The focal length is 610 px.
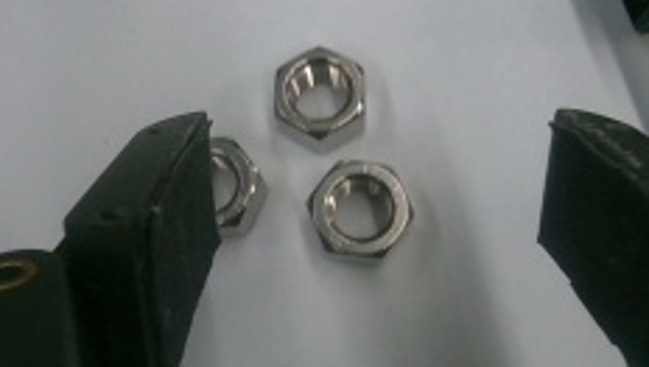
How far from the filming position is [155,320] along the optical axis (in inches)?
3.01

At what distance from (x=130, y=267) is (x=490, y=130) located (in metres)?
0.099

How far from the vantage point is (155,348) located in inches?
3.05

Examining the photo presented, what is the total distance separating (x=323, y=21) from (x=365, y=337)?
0.259 ft

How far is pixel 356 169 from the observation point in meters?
0.136

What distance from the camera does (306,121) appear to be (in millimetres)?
135

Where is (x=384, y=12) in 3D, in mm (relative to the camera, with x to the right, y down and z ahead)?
(16, -44, 155)

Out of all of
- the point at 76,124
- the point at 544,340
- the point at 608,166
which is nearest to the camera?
the point at 608,166

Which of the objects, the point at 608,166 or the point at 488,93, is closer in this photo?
the point at 608,166

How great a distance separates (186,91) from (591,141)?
9.9cm

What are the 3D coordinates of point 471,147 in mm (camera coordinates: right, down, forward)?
(35, -9, 144)

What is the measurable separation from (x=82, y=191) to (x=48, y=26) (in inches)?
1.84

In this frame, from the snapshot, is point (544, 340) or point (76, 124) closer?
point (544, 340)

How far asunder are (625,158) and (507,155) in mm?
61

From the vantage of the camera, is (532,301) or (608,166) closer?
(608,166)

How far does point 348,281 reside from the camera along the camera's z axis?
0.137 meters

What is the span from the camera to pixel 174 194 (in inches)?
3.29

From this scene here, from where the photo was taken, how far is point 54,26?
0.159 m

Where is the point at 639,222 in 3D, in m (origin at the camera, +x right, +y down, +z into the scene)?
(0.040, 0.005, 0.076)

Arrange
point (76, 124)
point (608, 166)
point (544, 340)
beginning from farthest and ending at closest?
point (76, 124) → point (544, 340) → point (608, 166)

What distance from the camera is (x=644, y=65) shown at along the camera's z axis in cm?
14.8

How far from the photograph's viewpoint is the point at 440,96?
14.8 centimetres

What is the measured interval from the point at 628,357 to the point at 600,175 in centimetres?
2.5
